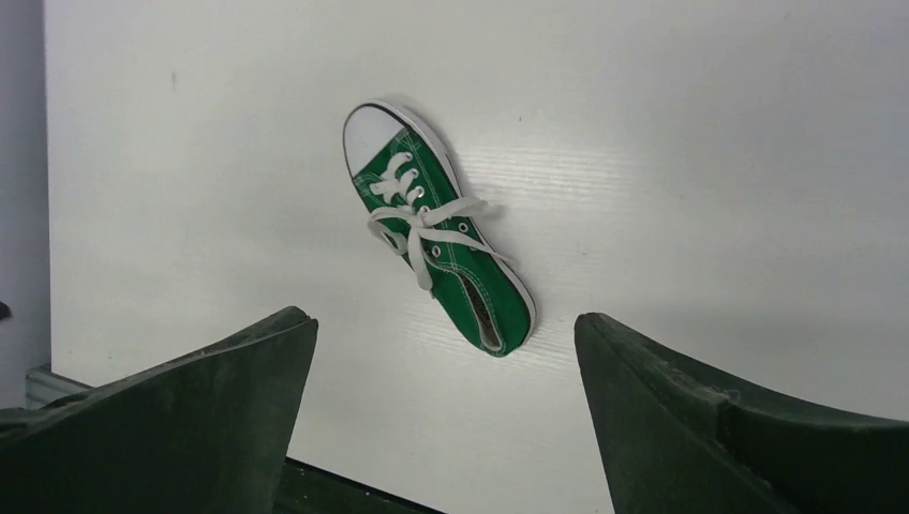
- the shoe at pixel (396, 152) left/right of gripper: left
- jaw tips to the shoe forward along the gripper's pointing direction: 23.9 cm
